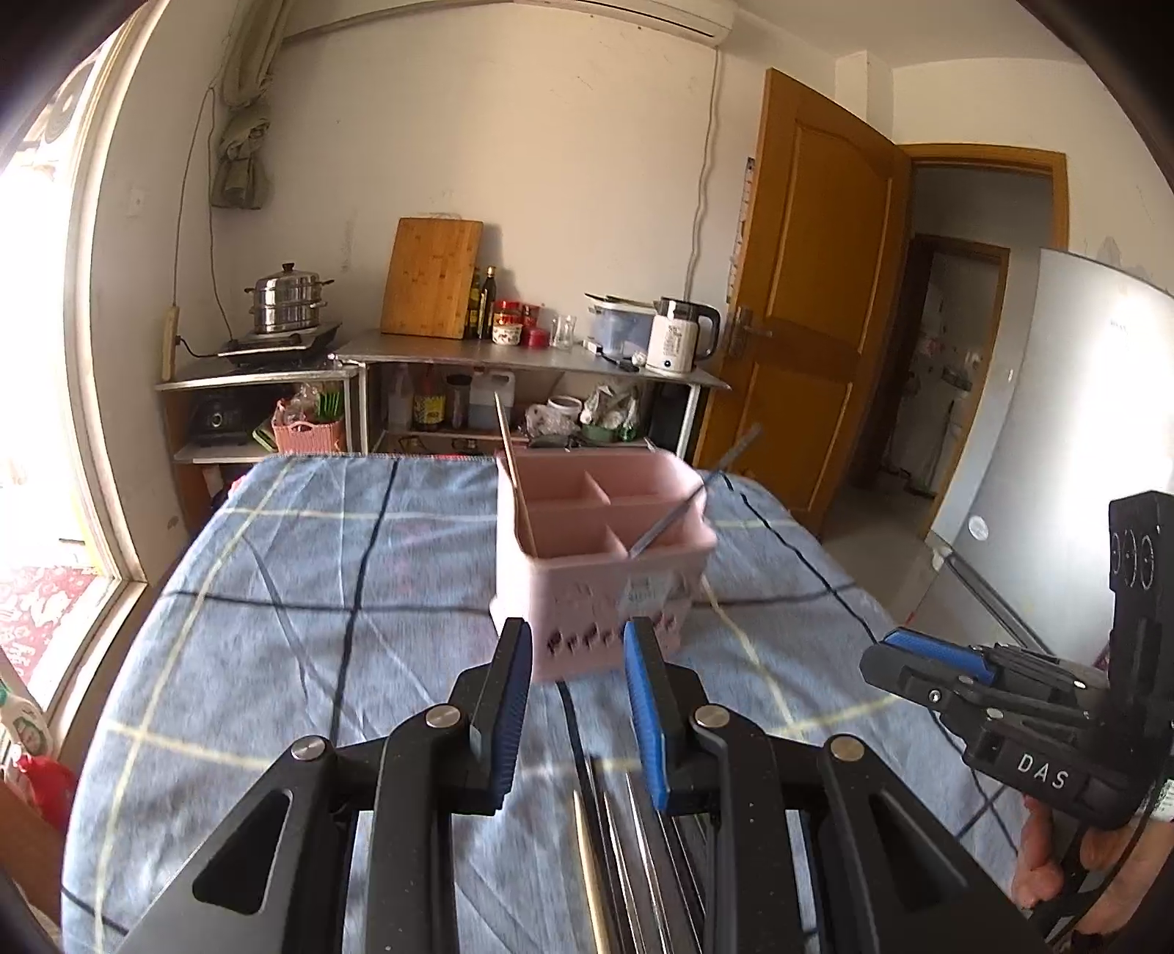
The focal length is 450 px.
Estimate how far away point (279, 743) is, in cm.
21.8
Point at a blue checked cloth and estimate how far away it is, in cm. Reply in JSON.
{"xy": [328, 604], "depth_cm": 33.8}
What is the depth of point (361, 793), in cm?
6.2
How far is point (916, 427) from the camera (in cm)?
287.2
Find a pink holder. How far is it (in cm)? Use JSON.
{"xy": [577, 591], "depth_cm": 28.9}
